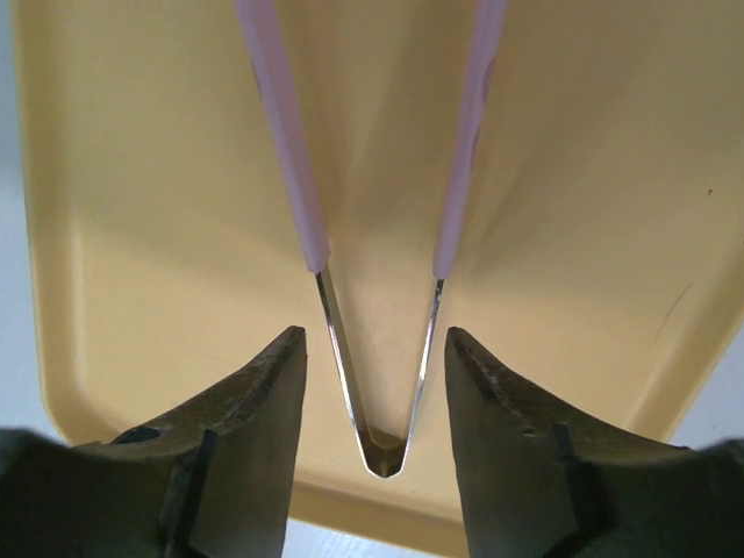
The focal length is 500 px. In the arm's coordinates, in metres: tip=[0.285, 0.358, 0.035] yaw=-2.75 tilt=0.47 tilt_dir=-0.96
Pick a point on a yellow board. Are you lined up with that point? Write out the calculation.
Yellow board: at (677, 116)
Where the gripper would land: (384, 299)
Offset right in the picture ≈ 0.082 m
Offset up in the picture ≈ 0.061 m
Picture right, in the arm's axes = (cos(yaw), sin(yaw)) = (cos(-2.75), sin(-2.75)) = (-0.924, -0.382)
Picture up, in the arm's axes = (-sin(yaw), cos(yaw)) = (0.382, -0.924)
Move = offset right × picture right + offset up × picture up = 0.082 × (-0.924, -0.382) + 0.061 × (0.382, -0.924) = (-0.052, -0.088) m
Goal = tip + move = (0.285, 0.358) + (-0.052, -0.088) = (0.233, 0.270) m
Distance to move = √((-0.052)² + (-0.088)²) = 0.102 m
Lined up (within 0.02 m)? 0.102 ≥ 0.02, so no
